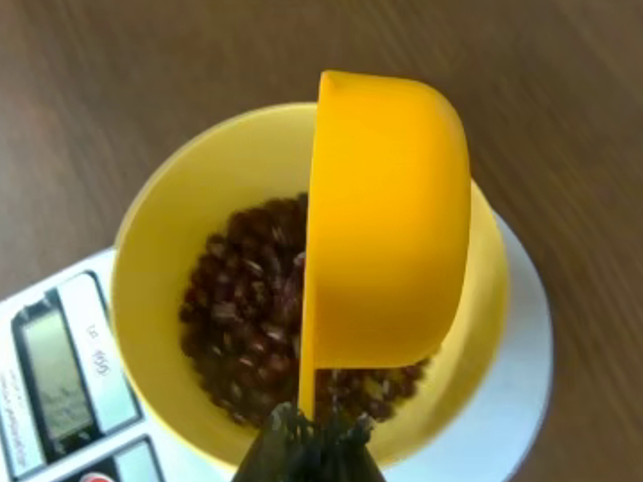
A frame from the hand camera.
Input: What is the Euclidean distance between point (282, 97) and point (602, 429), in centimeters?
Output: roughly 21 cm
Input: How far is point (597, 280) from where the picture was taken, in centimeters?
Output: roughly 26 cm
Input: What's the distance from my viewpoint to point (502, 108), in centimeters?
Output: roughly 30 cm
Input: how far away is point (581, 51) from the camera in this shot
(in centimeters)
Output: roughly 31 cm
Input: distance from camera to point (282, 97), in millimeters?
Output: roughly 304 mm
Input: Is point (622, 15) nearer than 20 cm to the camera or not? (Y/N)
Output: N
